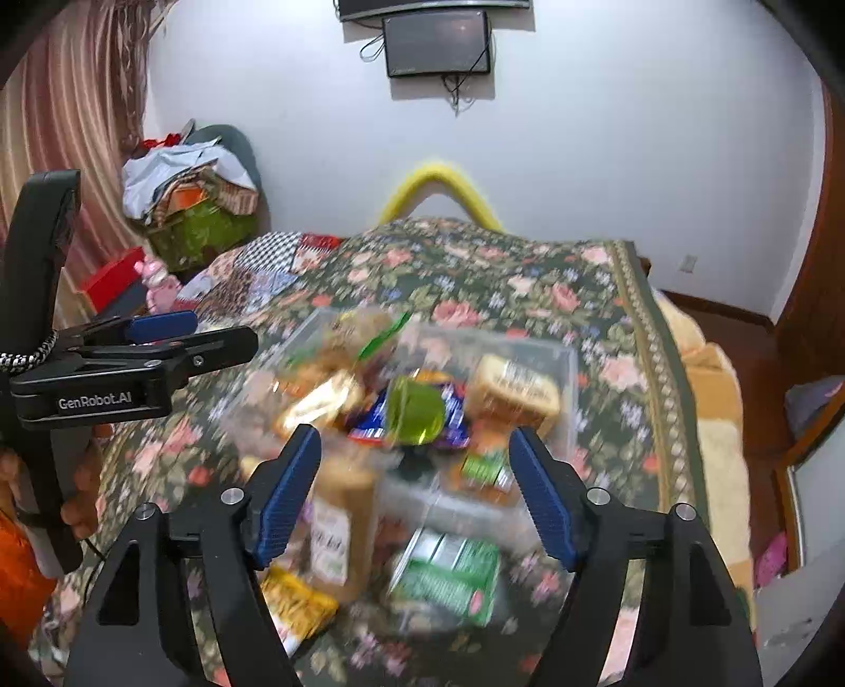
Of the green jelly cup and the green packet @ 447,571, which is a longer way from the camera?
The green jelly cup.

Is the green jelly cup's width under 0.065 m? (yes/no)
Yes.

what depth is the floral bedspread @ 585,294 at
0.437 m.

